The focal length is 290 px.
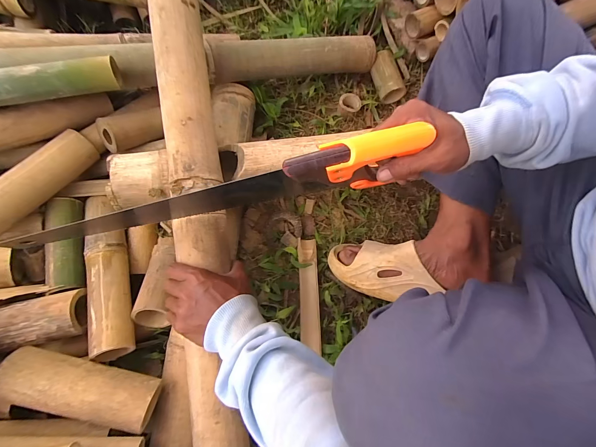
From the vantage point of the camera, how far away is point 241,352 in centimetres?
29.6

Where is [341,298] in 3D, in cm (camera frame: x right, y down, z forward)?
(8.2, 14.1, 55.0)

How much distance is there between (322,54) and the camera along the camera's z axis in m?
0.598

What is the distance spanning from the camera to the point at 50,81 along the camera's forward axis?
1.425ft

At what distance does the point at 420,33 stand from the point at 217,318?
26.41 inches

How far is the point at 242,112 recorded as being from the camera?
0.587m

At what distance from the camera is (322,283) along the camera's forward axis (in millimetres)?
552

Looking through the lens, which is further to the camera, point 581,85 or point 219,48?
point 219,48

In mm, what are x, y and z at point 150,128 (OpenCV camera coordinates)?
(-270, -175, 539)

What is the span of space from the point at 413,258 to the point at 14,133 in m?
0.665

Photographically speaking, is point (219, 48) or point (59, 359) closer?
point (59, 359)

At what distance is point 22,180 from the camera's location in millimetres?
446

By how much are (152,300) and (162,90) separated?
1.018 feet

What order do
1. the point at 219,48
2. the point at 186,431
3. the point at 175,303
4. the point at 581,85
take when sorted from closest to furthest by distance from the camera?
the point at 581,85
the point at 175,303
the point at 186,431
the point at 219,48

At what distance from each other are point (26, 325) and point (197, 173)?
328mm

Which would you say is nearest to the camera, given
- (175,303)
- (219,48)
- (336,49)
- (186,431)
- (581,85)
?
(581,85)

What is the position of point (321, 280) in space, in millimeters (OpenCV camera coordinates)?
(43, 106, 553)

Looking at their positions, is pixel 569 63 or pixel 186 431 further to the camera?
pixel 186 431

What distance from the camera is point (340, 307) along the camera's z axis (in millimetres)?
543

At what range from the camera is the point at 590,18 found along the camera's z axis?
20.94 inches

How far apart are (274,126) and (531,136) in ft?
1.519

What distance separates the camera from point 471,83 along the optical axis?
1.337 ft

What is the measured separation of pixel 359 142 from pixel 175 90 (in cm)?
28.5
